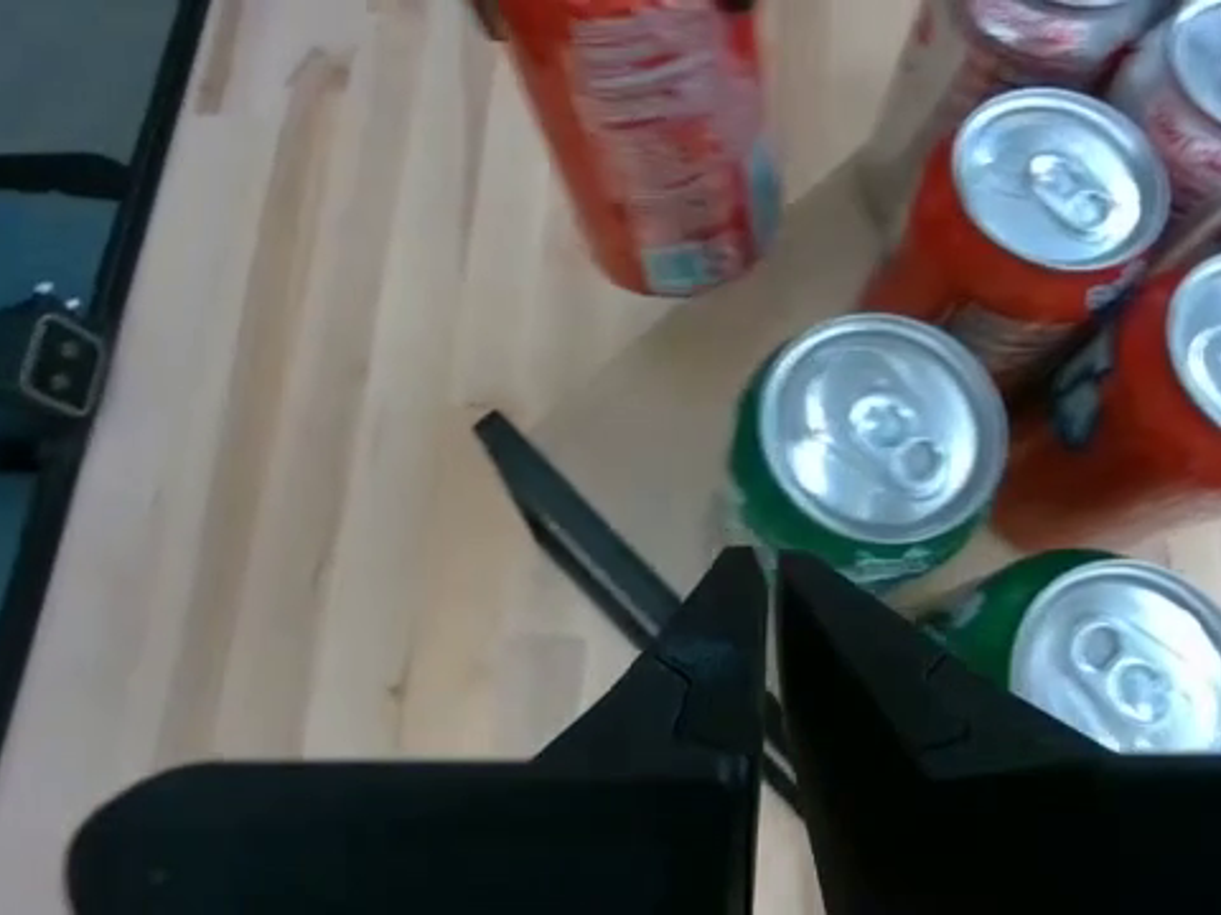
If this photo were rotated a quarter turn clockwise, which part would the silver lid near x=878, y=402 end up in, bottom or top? Bottom.
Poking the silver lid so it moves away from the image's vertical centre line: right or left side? Left.
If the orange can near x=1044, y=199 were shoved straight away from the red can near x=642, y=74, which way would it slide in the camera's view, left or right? Right.
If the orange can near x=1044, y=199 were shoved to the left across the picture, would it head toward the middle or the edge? The middle.
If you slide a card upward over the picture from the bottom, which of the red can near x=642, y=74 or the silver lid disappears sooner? The silver lid.
